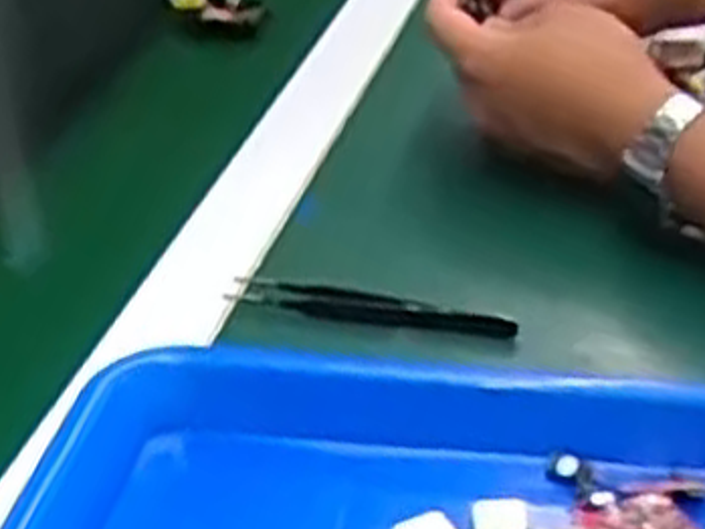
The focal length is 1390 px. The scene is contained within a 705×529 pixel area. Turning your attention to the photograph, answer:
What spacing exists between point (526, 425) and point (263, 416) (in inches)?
3.58

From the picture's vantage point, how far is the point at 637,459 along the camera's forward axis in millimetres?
465

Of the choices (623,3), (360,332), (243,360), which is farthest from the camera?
(623,3)

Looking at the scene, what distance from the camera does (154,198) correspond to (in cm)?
131.7

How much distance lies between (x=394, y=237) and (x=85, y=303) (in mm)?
822

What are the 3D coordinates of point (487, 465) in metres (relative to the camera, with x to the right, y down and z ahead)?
(0.046, 0.069, 0.474)

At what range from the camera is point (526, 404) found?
1.540 ft

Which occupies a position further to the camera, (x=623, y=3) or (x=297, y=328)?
(x=623, y=3)

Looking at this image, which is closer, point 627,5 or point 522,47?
point 522,47

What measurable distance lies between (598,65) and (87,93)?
0.74 metres

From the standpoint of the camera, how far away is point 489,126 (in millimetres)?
635

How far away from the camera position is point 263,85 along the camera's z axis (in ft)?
3.77

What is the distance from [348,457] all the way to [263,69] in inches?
26.98

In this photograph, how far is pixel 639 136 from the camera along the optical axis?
58.6 centimetres

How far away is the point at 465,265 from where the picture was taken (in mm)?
620

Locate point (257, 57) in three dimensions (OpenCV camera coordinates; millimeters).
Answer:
(-74, -164, 1123)

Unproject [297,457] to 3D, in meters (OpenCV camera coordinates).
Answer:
(-0.018, 0.067, 0.485)

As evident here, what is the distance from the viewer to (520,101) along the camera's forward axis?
62.2 cm

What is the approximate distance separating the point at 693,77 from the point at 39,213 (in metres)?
0.81

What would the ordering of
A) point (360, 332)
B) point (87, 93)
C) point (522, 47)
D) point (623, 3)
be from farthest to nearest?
point (87, 93)
point (623, 3)
point (522, 47)
point (360, 332)

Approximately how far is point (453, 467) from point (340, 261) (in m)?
0.18

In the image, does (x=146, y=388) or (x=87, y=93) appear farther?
(x=87, y=93)

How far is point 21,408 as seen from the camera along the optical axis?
58.43 inches
